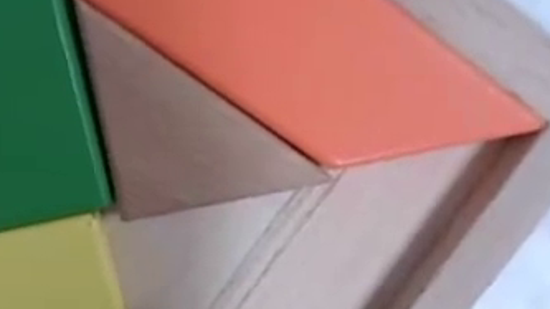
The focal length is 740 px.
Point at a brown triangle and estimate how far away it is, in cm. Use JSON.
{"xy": [185, 151], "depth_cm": 11.8}
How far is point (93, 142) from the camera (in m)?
0.117
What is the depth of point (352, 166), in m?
0.122
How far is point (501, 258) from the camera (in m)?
0.129
